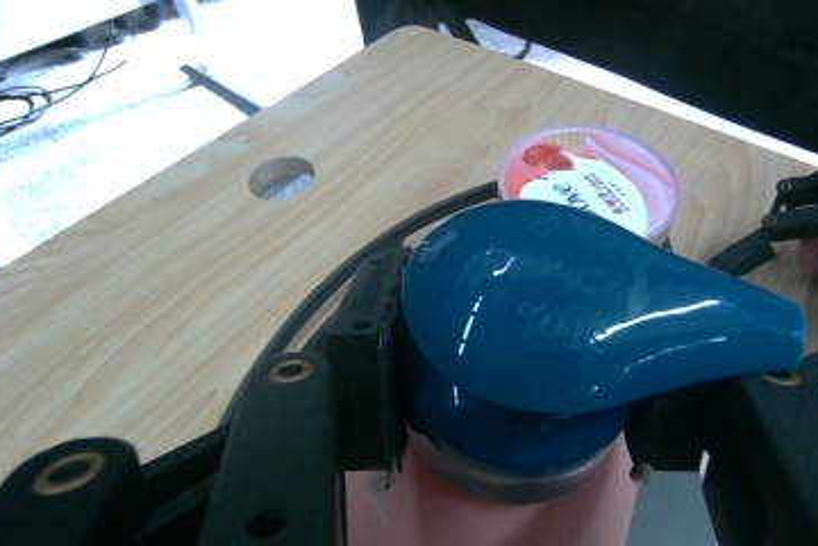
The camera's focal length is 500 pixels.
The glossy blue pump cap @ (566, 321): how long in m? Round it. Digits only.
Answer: 0.05
